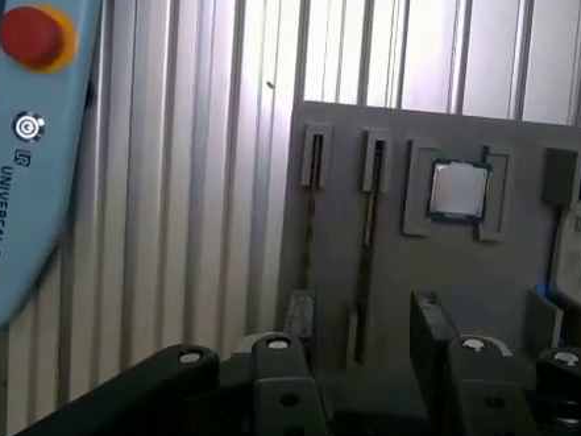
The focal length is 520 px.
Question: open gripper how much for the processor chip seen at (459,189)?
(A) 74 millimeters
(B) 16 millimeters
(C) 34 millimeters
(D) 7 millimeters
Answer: C

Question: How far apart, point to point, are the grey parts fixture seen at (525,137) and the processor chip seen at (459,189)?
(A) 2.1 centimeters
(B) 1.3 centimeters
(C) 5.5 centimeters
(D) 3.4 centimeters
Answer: C

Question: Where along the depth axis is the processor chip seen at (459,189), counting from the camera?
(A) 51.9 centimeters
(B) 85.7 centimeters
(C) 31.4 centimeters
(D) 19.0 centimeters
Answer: C

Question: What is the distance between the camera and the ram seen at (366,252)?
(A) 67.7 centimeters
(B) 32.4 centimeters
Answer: B

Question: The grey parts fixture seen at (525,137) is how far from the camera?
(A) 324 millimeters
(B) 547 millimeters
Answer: A

